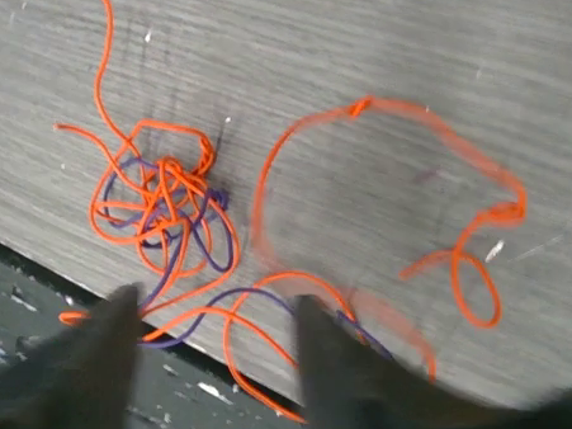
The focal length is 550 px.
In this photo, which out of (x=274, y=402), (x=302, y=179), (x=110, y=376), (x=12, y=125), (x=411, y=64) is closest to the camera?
(x=110, y=376)

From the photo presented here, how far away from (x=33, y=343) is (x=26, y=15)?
173mm

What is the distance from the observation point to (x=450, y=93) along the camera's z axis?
19.2 cm

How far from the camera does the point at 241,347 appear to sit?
245mm

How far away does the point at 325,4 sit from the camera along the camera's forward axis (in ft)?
0.66

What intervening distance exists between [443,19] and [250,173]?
8.8 centimetres

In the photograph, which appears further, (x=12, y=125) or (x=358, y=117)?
(x=12, y=125)

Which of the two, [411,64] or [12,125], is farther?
[12,125]

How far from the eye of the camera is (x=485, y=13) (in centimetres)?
18.4

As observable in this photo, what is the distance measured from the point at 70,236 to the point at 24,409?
0.22 m

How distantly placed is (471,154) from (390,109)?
0.03 metres

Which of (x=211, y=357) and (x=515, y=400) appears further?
(x=211, y=357)

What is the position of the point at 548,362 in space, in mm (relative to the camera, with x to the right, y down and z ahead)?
(91, 52, 200)

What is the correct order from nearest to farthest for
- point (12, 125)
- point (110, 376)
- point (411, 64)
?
1. point (110, 376)
2. point (411, 64)
3. point (12, 125)

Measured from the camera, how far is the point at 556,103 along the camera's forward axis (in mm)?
182

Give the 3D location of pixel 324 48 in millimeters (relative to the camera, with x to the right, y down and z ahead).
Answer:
(13, -60, 203)

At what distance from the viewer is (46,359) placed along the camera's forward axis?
8.8 centimetres

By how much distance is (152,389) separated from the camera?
269 millimetres

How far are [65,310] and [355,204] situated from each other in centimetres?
16.8

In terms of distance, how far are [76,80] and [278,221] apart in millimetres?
114

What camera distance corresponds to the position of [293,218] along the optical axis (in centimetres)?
22.2

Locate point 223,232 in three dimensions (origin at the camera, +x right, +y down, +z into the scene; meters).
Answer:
(-0.027, 0.008, 0.235)

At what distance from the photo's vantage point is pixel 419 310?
212 mm
